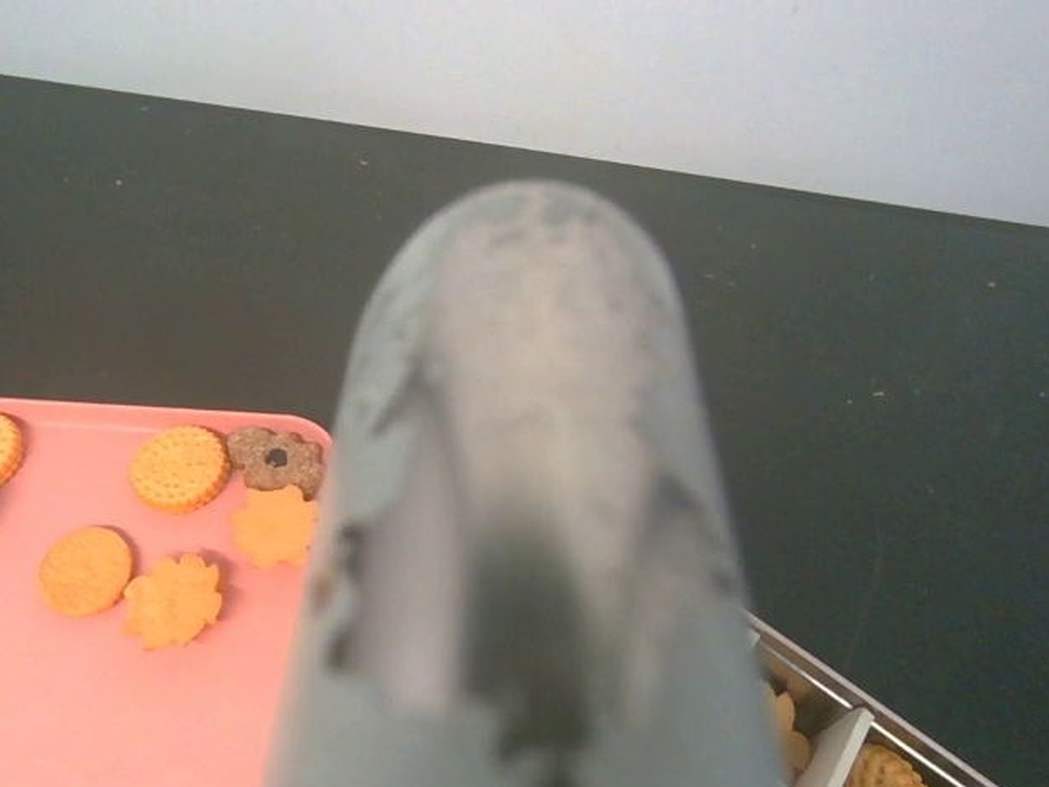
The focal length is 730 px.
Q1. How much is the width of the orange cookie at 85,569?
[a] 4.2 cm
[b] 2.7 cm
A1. [a]

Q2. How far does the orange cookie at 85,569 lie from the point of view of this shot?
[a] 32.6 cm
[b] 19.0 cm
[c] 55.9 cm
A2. [a]

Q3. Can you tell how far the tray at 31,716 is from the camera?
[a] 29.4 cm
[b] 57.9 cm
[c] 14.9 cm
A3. [a]

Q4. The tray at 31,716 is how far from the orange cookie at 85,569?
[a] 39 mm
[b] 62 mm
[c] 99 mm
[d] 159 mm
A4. [b]

